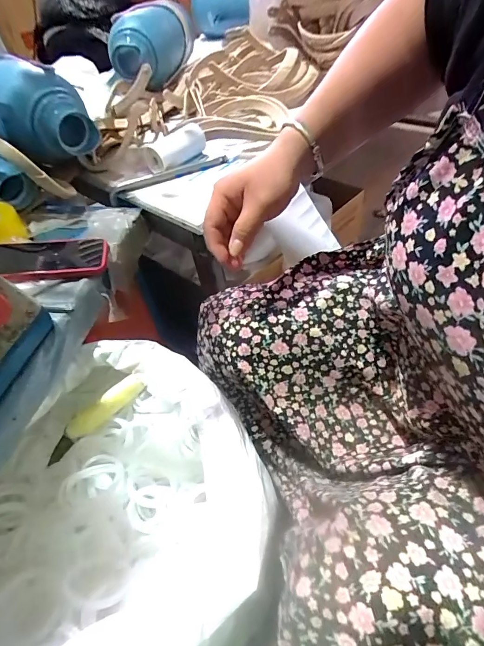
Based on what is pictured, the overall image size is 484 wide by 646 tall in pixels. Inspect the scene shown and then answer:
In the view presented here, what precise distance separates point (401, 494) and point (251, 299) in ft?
0.817

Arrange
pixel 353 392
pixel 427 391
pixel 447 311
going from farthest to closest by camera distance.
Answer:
pixel 353 392 → pixel 427 391 → pixel 447 311

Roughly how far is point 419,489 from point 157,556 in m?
0.301

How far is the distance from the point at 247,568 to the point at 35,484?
12.32 inches

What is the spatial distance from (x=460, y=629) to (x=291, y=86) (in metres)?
0.894

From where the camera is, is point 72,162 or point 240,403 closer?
point 240,403

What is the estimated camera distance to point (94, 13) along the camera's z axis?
1278 mm

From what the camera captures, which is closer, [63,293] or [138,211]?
[63,293]

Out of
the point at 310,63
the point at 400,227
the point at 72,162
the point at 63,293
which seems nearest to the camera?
the point at 400,227

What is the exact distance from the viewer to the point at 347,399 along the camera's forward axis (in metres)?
0.444

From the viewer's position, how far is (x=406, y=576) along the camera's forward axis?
240 mm

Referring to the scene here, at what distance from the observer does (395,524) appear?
0.265m

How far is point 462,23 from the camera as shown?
0.774 ft

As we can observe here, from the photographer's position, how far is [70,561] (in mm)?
400

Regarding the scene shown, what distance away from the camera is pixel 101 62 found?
1.123 meters

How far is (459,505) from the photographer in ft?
0.903

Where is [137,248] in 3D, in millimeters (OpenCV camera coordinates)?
(-176, -126, 618)

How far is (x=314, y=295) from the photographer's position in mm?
430

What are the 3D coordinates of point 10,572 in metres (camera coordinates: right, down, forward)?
(-0.268, 0.288, 0.423)

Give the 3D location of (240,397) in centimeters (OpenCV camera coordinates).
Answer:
(-0.2, 9.6, 47.4)

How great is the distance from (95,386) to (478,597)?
533 millimetres

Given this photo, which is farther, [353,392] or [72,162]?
[72,162]

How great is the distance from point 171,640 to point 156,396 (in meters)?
0.281
